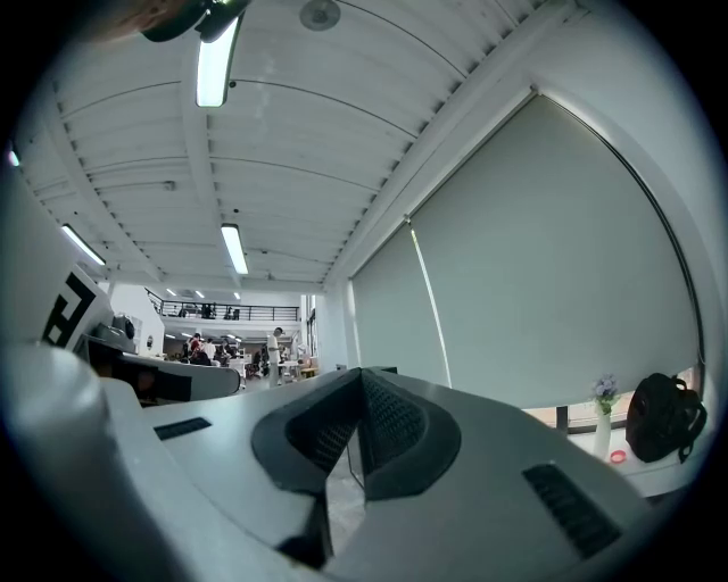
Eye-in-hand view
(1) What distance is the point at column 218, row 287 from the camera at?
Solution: Roughly 2.93 metres from the viewpoint.
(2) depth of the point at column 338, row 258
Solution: I'd estimate 3.03 metres.
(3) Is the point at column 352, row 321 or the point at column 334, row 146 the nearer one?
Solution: The point at column 334, row 146 sits closer.
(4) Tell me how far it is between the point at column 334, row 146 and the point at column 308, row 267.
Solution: I'd say 2.35 metres.
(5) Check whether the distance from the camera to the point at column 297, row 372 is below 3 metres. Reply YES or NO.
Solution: NO
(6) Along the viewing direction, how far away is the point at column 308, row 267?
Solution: It's roughly 3.28 metres from the lens.
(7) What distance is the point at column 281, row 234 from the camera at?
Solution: About 2.25 metres.
